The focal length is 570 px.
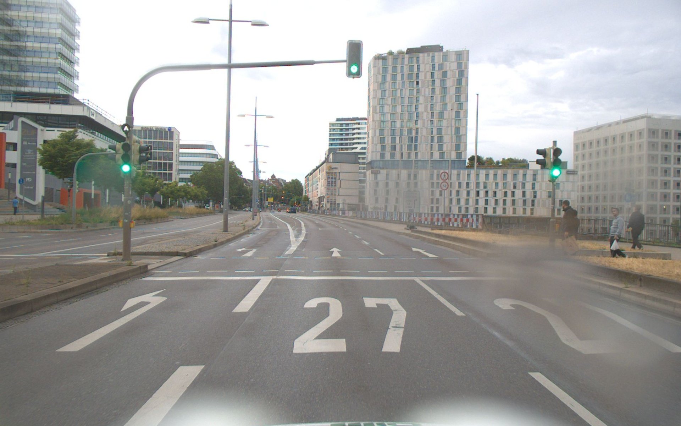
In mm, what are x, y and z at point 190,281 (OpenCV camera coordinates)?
(-3382, 1486, 12442)

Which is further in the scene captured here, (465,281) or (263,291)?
(465,281)

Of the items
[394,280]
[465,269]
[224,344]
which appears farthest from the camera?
[465,269]

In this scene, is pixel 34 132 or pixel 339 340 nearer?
pixel 339 340

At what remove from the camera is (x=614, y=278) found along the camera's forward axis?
37.1 feet

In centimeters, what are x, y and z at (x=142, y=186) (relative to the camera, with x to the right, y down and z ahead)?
(-2381, -250, 6677)

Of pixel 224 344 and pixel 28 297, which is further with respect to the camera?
pixel 28 297

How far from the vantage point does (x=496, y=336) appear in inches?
279

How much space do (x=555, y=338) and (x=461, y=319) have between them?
4.82ft

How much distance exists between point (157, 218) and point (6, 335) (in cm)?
6300

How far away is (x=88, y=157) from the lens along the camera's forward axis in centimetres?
4101

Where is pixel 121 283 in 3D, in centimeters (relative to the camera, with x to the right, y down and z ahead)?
(-477, 149, 1217)

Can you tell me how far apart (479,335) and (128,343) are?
4.23 meters

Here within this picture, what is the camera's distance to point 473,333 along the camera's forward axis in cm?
721

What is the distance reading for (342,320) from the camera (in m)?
8.02

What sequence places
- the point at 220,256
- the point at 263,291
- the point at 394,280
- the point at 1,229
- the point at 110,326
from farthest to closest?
the point at 1,229, the point at 220,256, the point at 394,280, the point at 263,291, the point at 110,326

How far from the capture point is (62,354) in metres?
6.15

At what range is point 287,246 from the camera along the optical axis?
24634mm

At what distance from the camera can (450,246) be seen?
24197 millimetres

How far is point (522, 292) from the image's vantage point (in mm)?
10652

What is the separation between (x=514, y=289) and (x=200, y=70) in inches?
414

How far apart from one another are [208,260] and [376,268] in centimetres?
562

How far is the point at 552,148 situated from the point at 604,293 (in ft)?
22.8
